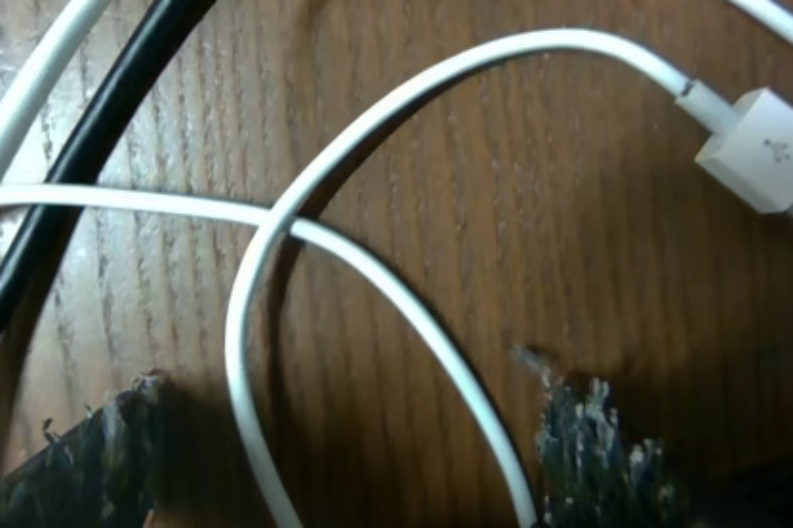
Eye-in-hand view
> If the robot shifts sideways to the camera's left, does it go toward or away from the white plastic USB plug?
away from
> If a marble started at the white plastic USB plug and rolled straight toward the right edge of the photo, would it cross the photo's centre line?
no
